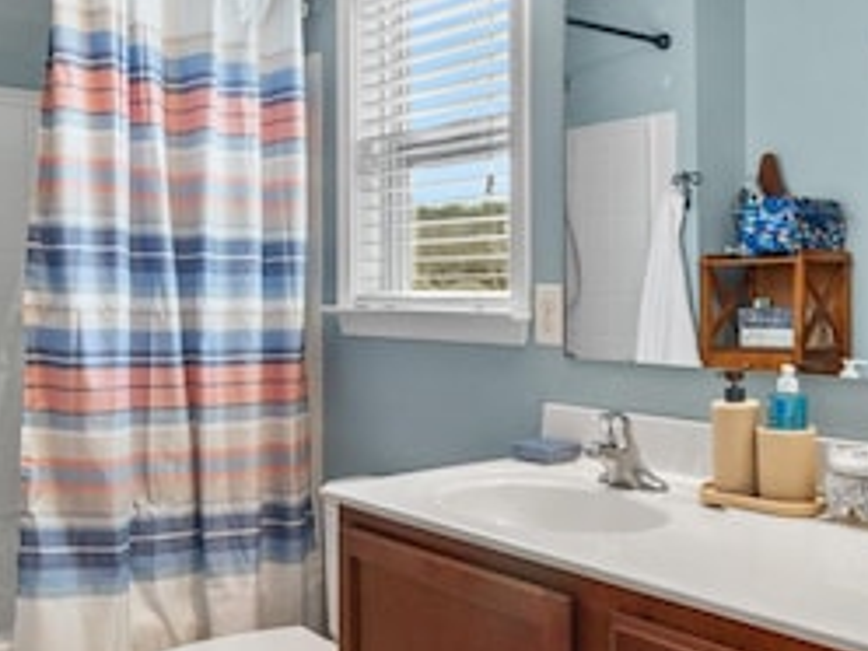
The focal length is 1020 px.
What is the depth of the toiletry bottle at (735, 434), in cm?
165.2
